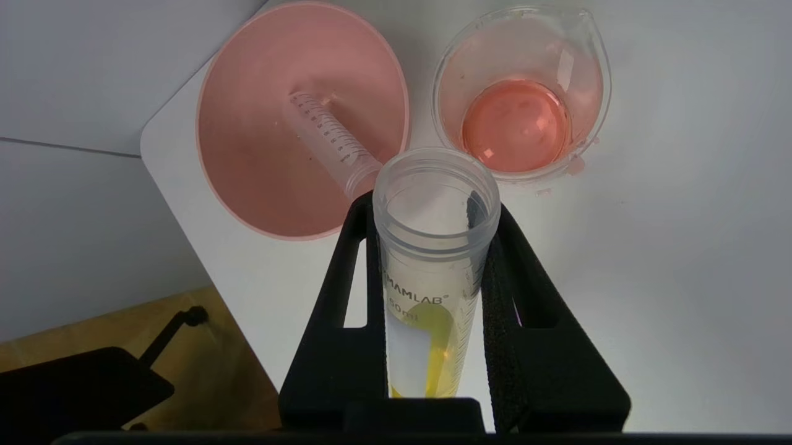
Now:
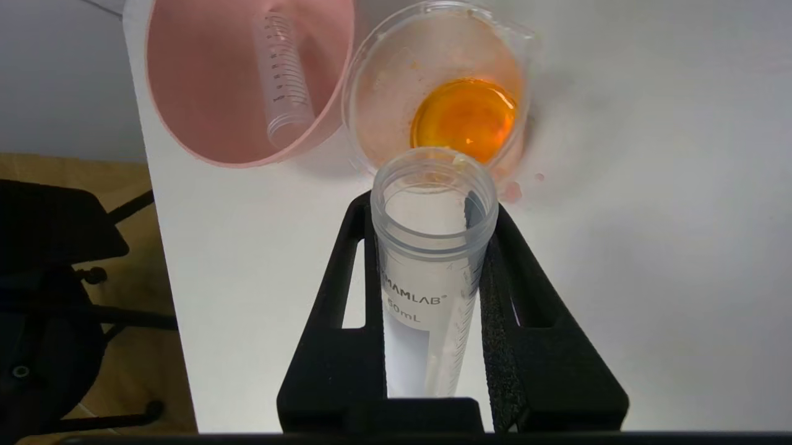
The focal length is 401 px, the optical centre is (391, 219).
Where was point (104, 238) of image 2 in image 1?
[146, 389]
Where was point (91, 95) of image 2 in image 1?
[112, 243]
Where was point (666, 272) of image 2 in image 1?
[746, 174]
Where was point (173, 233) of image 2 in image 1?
[258, 334]
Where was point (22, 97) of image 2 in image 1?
[51, 270]
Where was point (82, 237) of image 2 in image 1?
[126, 393]
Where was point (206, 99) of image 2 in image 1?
[264, 189]
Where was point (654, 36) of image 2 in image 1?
out of view
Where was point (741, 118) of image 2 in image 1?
[747, 22]
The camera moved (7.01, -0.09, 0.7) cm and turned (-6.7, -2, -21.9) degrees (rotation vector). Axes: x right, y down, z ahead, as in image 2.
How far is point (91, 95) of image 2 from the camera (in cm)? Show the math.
Same point in image 1: (112, 243)
Lens distortion: small
Corrected for the turn = (112, 243) rotated by (6.7, 2, 21.9) degrees = (148, 95)
Parallax in x = 148 - 91 = 57 px
Pixels from centre = 148 - 391 = -243 px
Depth = (focal length × move right - pixels from centre × move ahead) / parallax = (401 × 7.01 - (-243) × 0.7) / 57 = (2811.01 - (-170.1)) / 57 = 2981.11 / 57 = 52.3 cm
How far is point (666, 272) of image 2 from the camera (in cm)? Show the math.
Same point in image 1: (746, 174)
Lens distortion: small
Corrected for the turn = (746, 174) rotated by (6.7, 2, 21.9) degrees = (771, 269)
Parallax in x = 771 - 666 = 105 px
Pixels from centre = 771 - 391 = 380 px
Depth = (focal length × move right - pixels from centre × move ahead) / parallax = (401 × 7.01 - 380 × 0.7) / 105 = (2811.01 - 266) / 105 = 2545.01 / 105 = 24.2 cm
